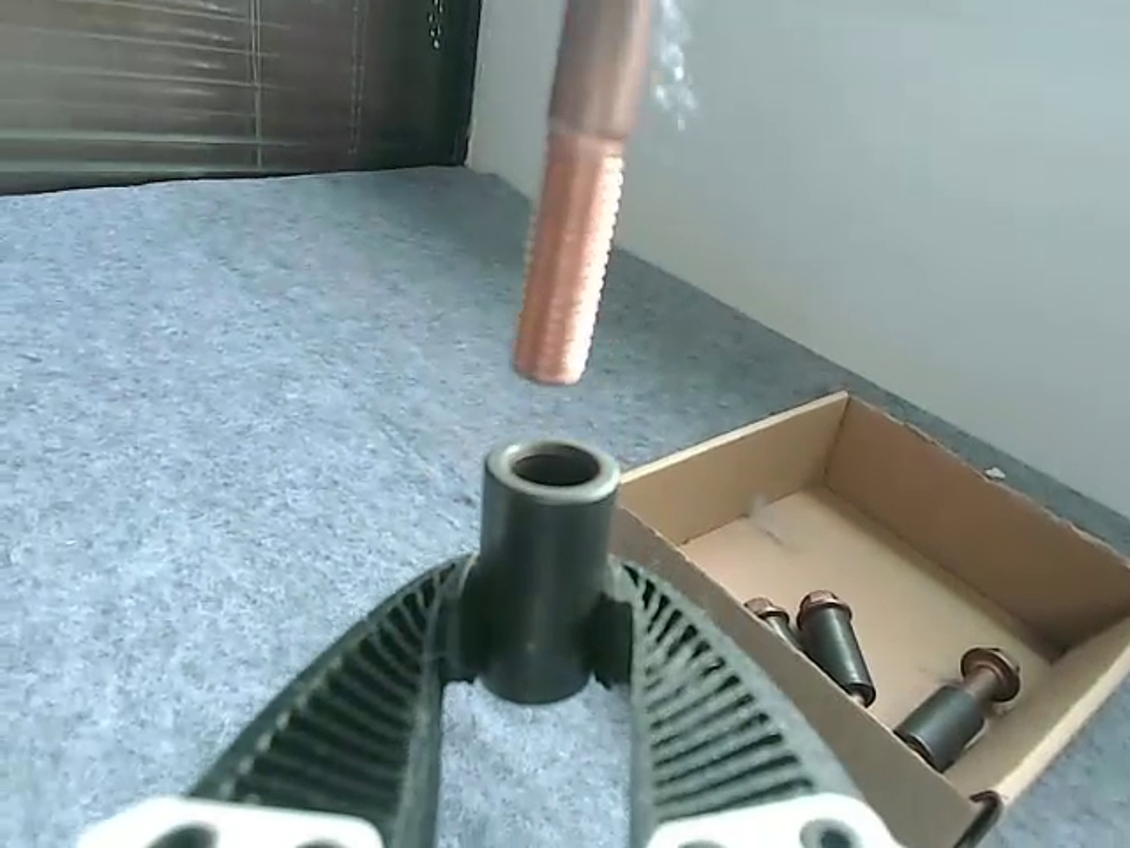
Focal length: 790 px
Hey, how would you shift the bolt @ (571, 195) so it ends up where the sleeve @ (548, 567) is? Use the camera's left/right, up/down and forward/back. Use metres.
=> left: 0.003 meters, down: 0.042 meters, forward: 0.022 meters
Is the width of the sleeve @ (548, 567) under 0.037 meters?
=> yes
